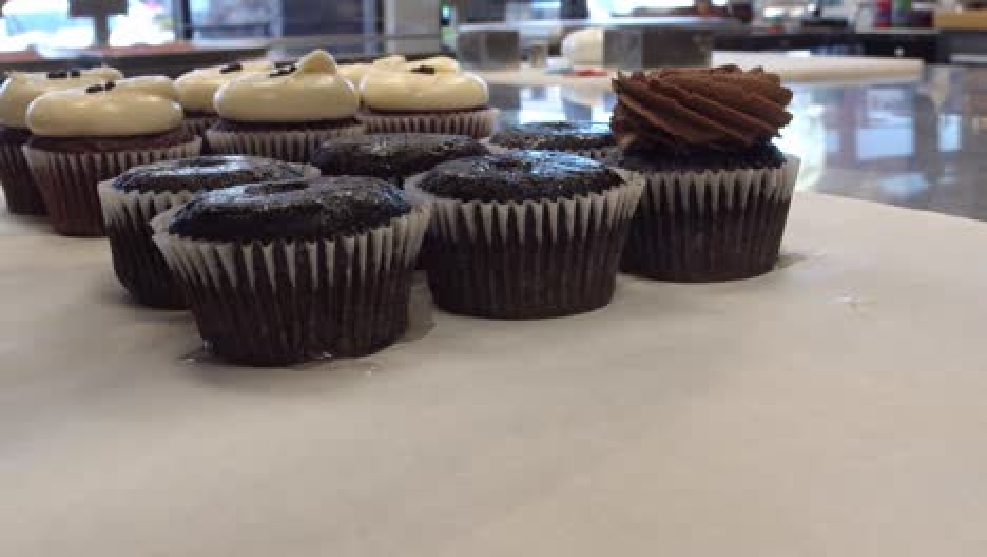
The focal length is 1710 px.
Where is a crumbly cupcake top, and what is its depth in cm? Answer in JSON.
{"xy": [292, 209], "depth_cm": 50.9}
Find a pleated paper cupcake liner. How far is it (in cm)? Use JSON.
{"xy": [298, 292], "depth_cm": 50.7}
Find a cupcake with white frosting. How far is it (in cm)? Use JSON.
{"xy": [100, 142], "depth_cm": 66.3}
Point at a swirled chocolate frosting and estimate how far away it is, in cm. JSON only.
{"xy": [699, 108], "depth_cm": 58.1}
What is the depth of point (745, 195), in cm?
58.0
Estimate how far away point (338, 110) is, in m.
0.692
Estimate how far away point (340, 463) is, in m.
0.430
